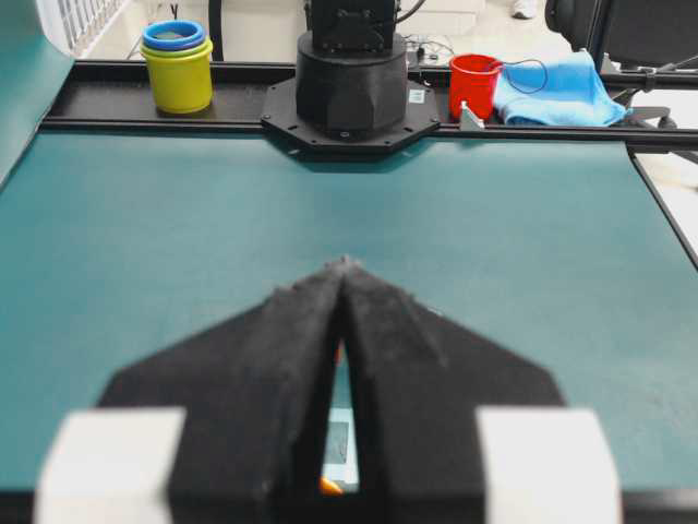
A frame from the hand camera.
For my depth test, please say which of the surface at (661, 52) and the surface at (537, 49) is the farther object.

the surface at (537, 49)

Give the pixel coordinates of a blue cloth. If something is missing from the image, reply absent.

(551, 94)

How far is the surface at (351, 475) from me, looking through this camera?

16.7 in

